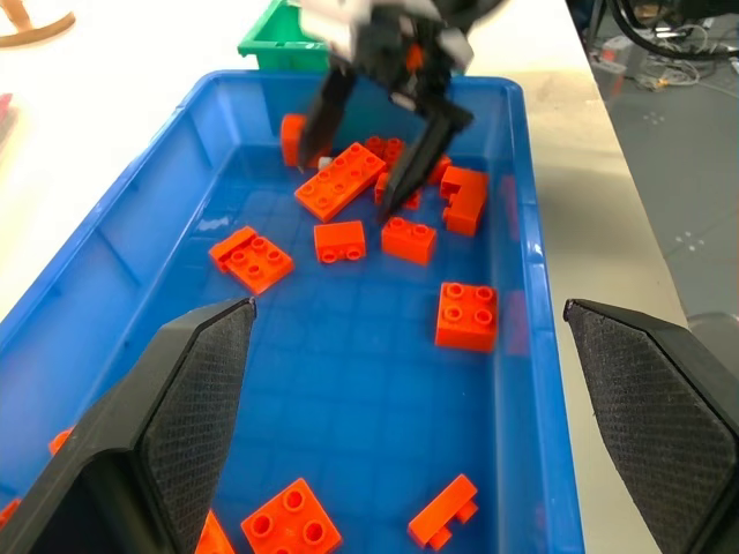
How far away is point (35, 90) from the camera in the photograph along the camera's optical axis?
18.47 inches

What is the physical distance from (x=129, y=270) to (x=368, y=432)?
161mm

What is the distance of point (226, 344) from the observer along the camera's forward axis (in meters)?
0.086

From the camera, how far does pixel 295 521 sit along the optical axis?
17.9 cm

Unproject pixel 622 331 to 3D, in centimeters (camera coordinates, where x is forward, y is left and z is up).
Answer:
(8.1, -4.6, -0.9)

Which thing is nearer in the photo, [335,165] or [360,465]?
[360,465]

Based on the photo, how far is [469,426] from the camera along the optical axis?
211mm

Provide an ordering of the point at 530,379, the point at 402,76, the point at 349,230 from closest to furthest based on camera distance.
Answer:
1. the point at 530,379
2. the point at 402,76
3. the point at 349,230

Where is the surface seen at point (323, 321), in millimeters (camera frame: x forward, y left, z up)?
(254, 24, -23)

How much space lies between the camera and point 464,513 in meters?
0.179

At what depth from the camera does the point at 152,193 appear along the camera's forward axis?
0.271 m

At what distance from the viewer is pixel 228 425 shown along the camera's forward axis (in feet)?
0.274

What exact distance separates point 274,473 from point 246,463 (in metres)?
0.014

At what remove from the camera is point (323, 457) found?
0.675 feet

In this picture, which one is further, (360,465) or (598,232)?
(598,232)

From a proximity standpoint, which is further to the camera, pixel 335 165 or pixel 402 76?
pixel 335 165

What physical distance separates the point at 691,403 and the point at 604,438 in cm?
2.7

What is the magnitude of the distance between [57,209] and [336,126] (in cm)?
21.7

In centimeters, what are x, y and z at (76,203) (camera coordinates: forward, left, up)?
(33.5, 21.7, 5.7)

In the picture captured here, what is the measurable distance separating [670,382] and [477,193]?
0.241 metres

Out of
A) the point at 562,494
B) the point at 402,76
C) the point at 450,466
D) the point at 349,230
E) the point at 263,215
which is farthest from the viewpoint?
the point at 263,215

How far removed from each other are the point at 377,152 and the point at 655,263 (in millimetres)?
202

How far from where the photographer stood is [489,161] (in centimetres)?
33.3
